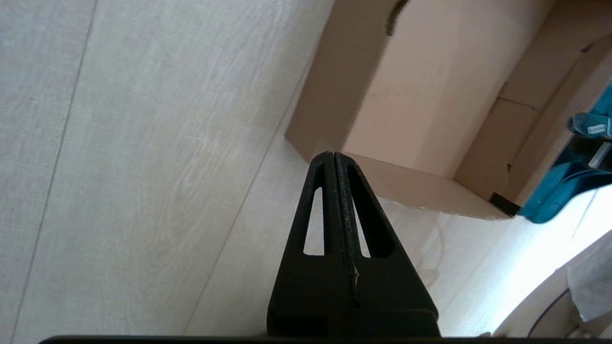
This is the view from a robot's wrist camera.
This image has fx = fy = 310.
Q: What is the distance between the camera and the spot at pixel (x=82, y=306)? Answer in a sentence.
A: The range from the camera to the spot at pixel (x=82, y=306) is 352 mm.
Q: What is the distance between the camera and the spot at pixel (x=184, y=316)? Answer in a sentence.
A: The range from the camera to the spot at pixel (x=184, y=316) is 416 mm.
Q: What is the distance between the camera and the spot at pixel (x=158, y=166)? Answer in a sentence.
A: The range from the camera to the spot at pixel (x=158, y=166) is 320 mm.
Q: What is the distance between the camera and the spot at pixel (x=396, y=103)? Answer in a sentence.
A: The range from the camera to the spot at pixel (x=396, y=103) is 405 mm.
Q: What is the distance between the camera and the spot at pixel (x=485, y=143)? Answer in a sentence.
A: The range from the camera to the spot at pixel (x=485, y=143) is 474 mm.
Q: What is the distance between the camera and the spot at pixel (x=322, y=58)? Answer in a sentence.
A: The range from the camera to the spot at pixel (x=322, y=58) is 320 mm.
